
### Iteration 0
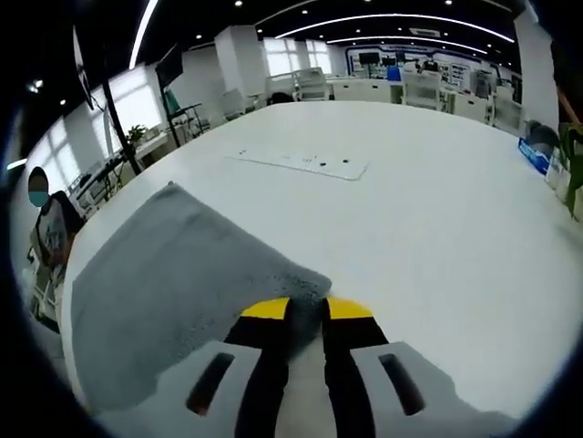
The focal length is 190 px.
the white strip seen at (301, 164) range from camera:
1ft.

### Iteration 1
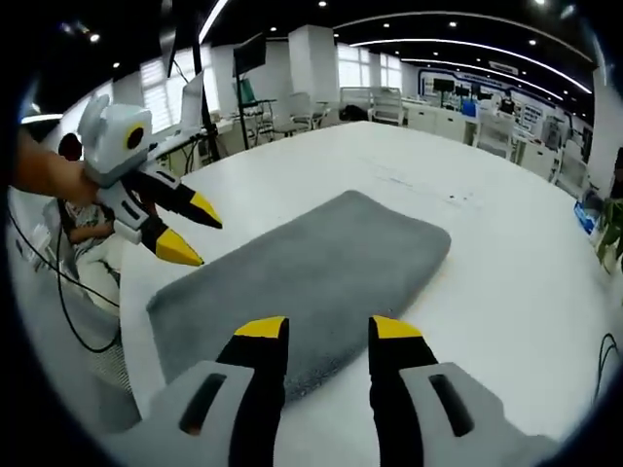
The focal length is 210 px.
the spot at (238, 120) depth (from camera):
6ft.
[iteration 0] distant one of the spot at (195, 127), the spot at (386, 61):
The spot at (386, 61).
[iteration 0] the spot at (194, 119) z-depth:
6ft.

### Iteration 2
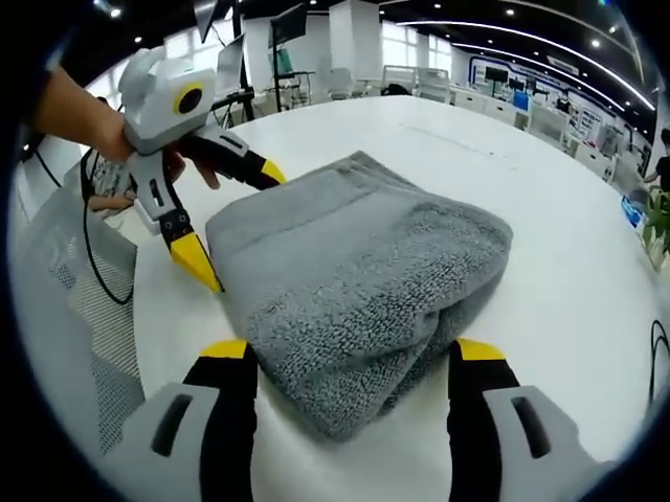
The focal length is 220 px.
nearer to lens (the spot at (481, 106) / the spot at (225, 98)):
The spot at (225, 98).
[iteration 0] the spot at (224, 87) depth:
12ft.
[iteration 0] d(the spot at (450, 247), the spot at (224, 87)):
17ft.
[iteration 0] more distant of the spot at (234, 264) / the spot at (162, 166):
The spot at (162, 166).
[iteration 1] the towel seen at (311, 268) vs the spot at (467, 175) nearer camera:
The towel seen at (311, 268).
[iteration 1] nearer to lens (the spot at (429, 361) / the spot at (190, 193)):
The spot at (429, 361).
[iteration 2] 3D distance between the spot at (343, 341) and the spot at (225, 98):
3ft.
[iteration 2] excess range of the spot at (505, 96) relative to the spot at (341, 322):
11ft.
